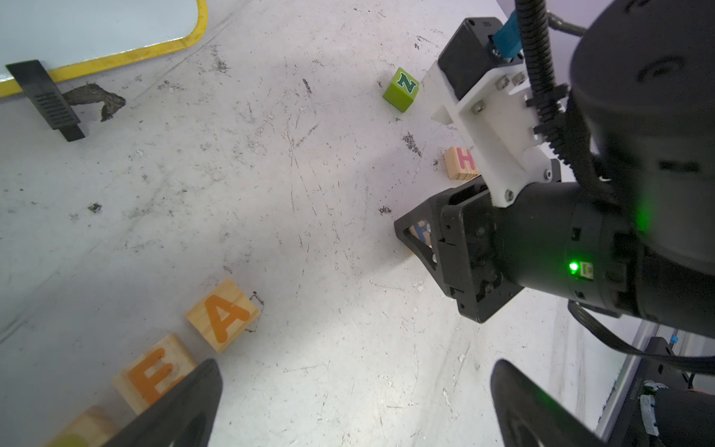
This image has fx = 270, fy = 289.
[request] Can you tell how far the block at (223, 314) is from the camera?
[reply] about 164 mm
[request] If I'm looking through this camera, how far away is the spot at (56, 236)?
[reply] about 155 mm
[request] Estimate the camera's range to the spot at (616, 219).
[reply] about 108 mm
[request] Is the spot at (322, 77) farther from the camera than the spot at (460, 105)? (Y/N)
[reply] Y
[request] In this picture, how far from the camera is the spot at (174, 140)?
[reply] about 195 mm
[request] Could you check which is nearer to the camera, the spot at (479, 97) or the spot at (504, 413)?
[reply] the spot at (504, 413)
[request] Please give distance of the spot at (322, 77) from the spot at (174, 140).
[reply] about 145 mm
